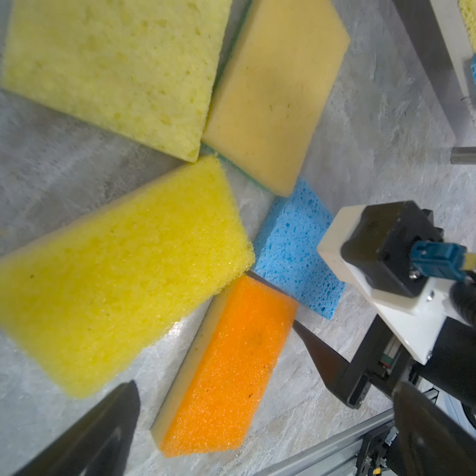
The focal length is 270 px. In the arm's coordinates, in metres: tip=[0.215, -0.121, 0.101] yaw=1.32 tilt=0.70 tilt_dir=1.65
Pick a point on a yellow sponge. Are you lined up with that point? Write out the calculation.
Yellow sponge: pixel (116, 62)
Where the gripper would land if lowered vertically: (179, 313)
Error right in the picture: about -0.018 m
Error up in the picture: about 0.113 m
Picture right, in the arm's axes = (cos(yaw), sin(yaw)) = (cos(1.32), sin(1.32)) = (0.248, 0.969)
Picture up, in the arm's axes = (-sin(yaw), cos(yaw)) = (-0.969, 0.248)
Move = error right * picture right + error up * picture up = -0.018 * (0.248, 0.969) + 0.113 * (-0.969, 0.248) = (-0.114, 0.011) m
New position = tip + move = (0.215, -0.121) + (-0.114, 0.011) = (0.101, -0.110) m
Distance to move = sqrt((-0.114)^2 + 0.011^2) = 0.115 m
Lined up (within 0.02 m)? 0.115 >= 0.02, so no
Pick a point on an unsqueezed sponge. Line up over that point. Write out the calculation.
Unsqueezed sponge: pixel (290, 265)
Where the gripper would land if lowered vertically: (179, 313)
Error right in the picture: about 0.093 m
Error up in the picture: about 0.005 m
Picture right, in the arm's axes = (cos(yaw), sin(yaw)) = (cos(1.32), sin(1.32)) = (0.248, 0.969)
Picture up, in the arm's axes = (-sin(yaw), cos(yaw)) = (-0.969, 0.248)
Move = error right * picture right + error up * picture up = 0.093 * (0.248, 0.969) + 0.005 * (-0.969, 0.248) = (0.018, 0.091) m
New position = tip + move = (0.215, -0.121) + (0.018, 0.091) = (0.233, -0.030) m
Distance to move = sqrt(0.018^2 + 0.091^2) = 0.093 m
Already lined up (within 0.02 m)? 0.093 >= 0.02, so no
